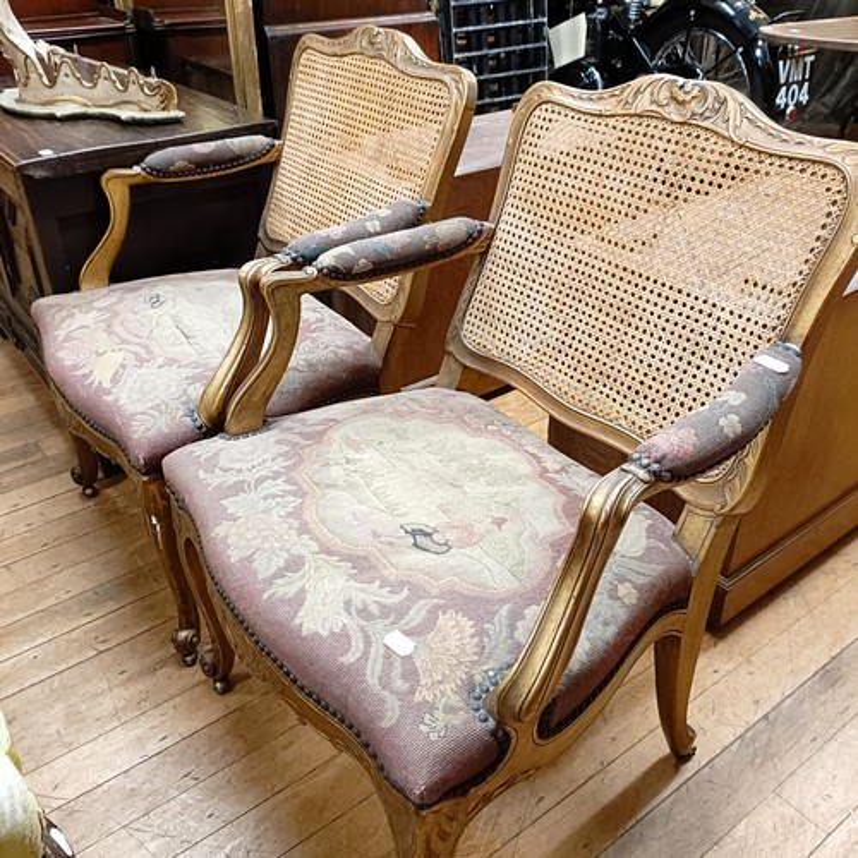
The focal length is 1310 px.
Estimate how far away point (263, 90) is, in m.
2.339
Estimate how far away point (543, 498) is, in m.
1.571
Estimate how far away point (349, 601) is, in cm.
143.9
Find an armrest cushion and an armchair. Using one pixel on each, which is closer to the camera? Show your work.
Armrest cushion: at (400, 249), depth ≈ 170.0 cm
Armchair: at (218, 320), depth ≈ 194.6 cm
Comparison: 170.0 < 194.6
Answer: armrest cushion
